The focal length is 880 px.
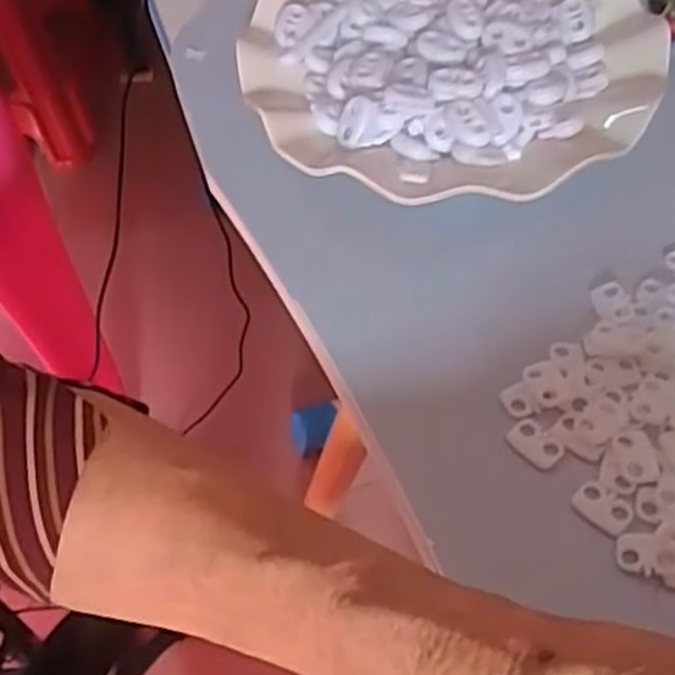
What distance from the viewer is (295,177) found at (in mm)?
385

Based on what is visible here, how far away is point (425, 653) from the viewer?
8.39 inches

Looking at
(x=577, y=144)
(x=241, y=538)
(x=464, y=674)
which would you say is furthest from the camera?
(x=577, y=144)

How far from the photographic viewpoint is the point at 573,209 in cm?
33.5

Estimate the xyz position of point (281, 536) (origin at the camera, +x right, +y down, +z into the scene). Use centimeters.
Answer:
(-1.6, 5.5, 24.6)

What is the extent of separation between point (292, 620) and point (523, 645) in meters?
0.064

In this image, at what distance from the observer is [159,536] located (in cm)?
25.5

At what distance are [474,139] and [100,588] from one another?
0.214 m

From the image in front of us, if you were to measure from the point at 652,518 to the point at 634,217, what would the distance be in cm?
12.3

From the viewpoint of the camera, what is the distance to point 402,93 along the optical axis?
35.4 cm

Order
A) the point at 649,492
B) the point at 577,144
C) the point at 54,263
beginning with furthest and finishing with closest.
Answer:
the point at 54,263, the point at 577,144, the point at 649,492

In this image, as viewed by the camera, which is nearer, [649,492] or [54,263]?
[649,492]

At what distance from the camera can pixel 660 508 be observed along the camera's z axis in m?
0.273

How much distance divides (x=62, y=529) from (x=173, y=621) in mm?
44

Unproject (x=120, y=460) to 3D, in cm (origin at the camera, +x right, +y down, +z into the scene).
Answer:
(-6.7, 3.8, 26.9)

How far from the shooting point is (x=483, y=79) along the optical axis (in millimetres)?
355

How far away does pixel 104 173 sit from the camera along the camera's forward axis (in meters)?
1.585

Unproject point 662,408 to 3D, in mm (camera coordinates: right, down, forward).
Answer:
(108, 23, 292)

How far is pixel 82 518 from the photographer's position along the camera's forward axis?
0.261 m

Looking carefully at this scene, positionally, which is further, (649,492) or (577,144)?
(577,144)

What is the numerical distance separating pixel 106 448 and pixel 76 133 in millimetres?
1505

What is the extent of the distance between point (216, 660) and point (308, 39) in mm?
741
